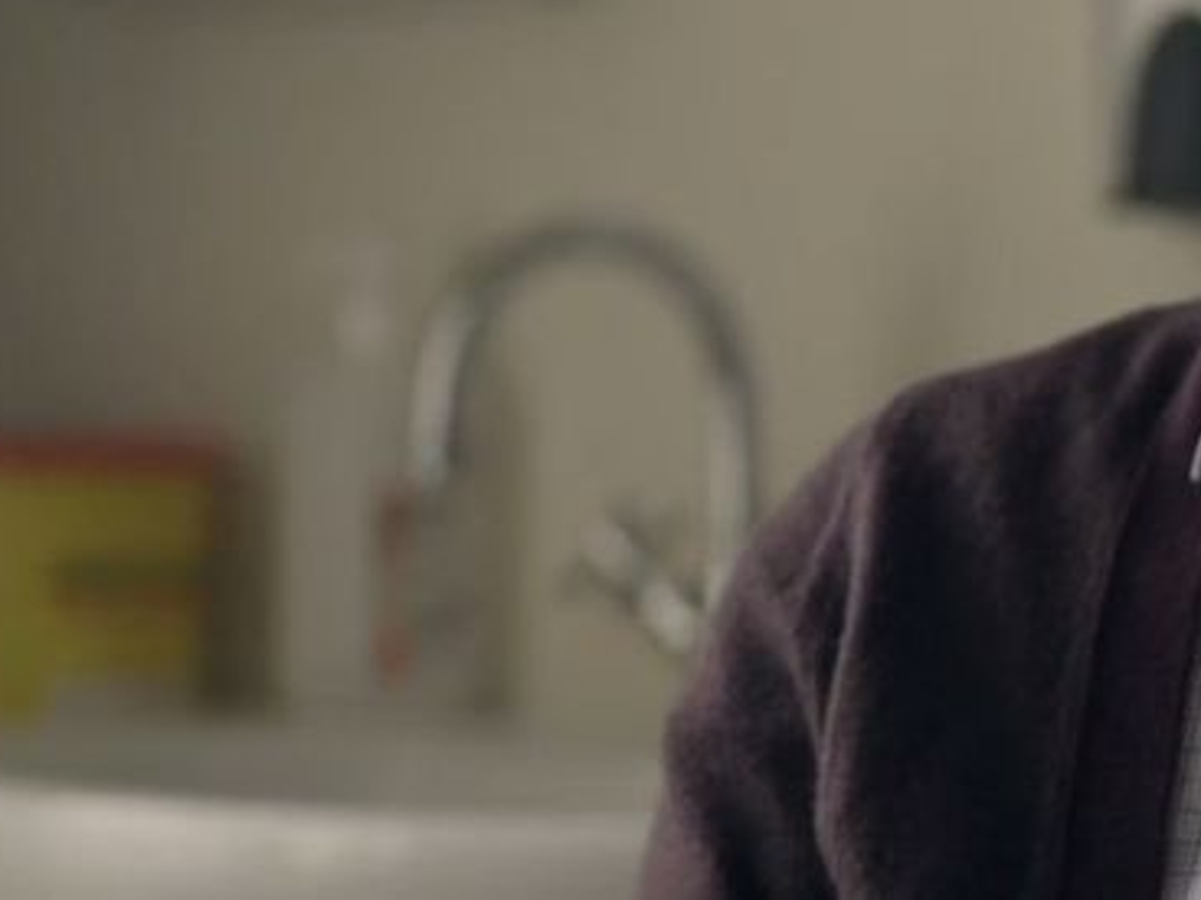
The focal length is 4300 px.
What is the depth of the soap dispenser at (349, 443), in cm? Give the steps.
Opposite edges: (381, 238), (381, 709)
Actual size ≈ 24.9 cm
Size in pixels = 709 - 238 = 471 px
Depth = focal length × actual size / size in pixels = 4300 × 24.9 / 471 = 227.3 cm
